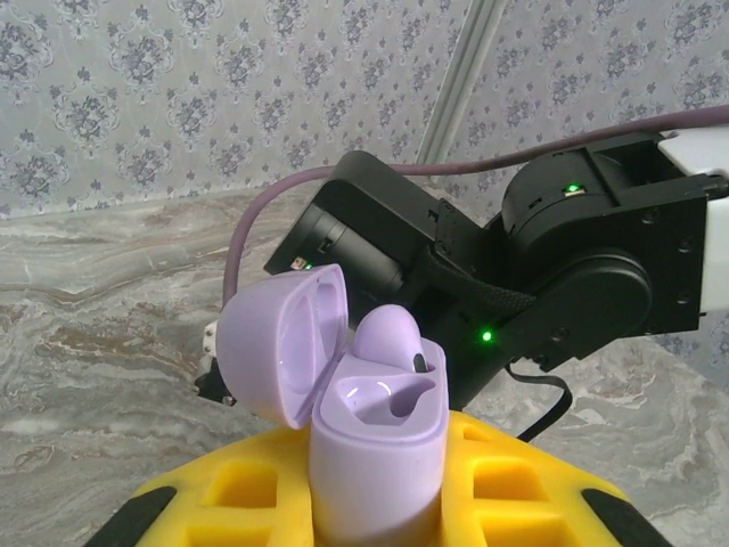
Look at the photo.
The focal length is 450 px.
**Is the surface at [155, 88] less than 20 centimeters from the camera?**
no

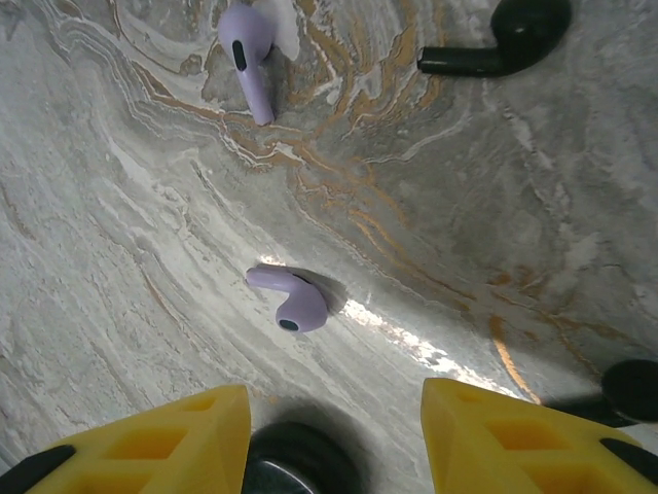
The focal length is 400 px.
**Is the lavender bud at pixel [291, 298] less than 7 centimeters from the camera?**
no

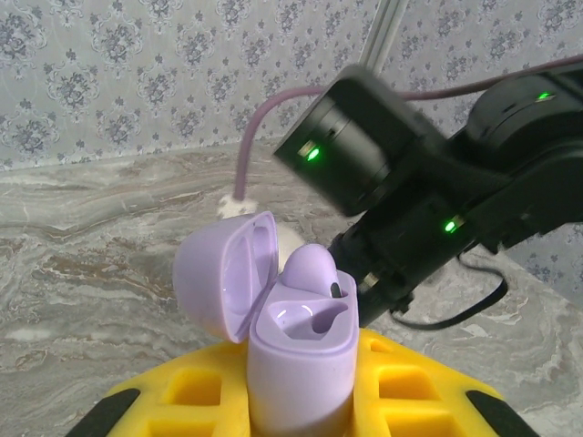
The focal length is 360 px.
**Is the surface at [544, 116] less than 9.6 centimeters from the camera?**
no

